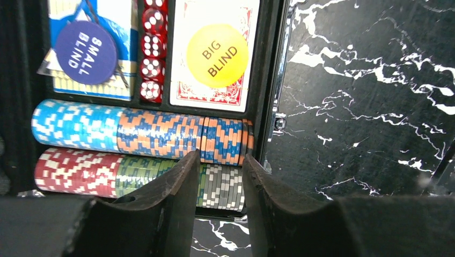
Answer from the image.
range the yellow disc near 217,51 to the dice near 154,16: 5.6 centimetres.
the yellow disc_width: 4.7 centimetres.
